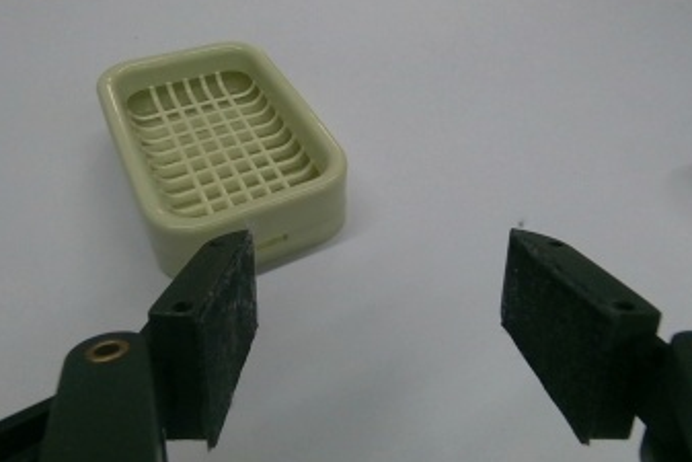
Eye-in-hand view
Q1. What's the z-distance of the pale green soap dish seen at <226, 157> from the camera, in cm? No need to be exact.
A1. 20

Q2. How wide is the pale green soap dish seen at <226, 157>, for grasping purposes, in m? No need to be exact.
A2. 0.08

